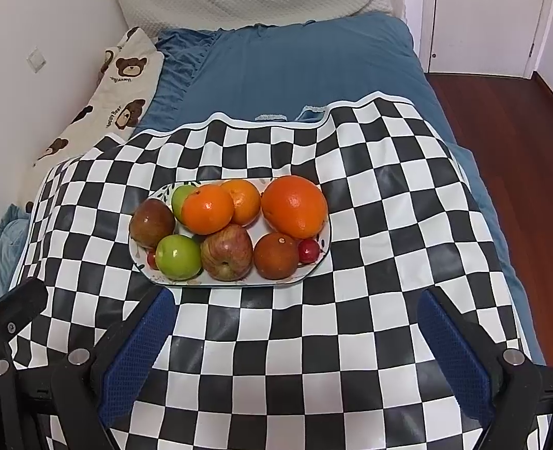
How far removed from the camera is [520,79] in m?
1.584

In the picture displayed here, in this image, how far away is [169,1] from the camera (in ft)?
4.481

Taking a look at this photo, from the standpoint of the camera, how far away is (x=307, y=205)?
380 mm

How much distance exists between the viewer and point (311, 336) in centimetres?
33.4

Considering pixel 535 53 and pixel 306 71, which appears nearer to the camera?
pixel 306 71

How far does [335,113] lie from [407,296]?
0.300 meters

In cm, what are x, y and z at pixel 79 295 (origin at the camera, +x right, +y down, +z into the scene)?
(-26.8, 10.0, 36.9)

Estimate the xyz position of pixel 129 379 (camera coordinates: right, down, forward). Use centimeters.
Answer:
(-4.6, 4.8, 8.3)

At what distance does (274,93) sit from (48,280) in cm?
98.1

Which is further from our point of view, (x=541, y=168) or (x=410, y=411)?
(x=541, y=168)

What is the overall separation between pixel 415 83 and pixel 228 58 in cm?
83.2

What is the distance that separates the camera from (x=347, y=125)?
1.484 ft

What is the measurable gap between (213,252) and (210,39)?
1483mm

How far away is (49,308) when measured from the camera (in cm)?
35.8

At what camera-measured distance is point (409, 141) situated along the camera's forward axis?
1.366 ft

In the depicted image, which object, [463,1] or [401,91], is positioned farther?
[463,1]

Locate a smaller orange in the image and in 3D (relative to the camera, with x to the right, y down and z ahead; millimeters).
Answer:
(244, 200), at (-41, -32, 408)

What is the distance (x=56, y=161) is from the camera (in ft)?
3.289
